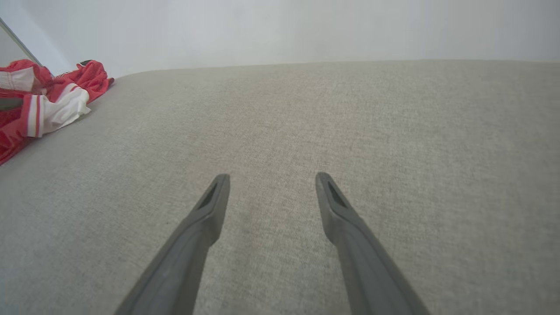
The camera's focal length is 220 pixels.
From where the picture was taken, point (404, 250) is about 0.103 meters away.
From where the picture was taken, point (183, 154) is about 0.189 meters away.
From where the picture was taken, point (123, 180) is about 0.184 meters away.
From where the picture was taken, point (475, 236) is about 0.101 meters away.
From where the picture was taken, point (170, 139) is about 0.211 meters away.
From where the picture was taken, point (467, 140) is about 0.139 meters away.
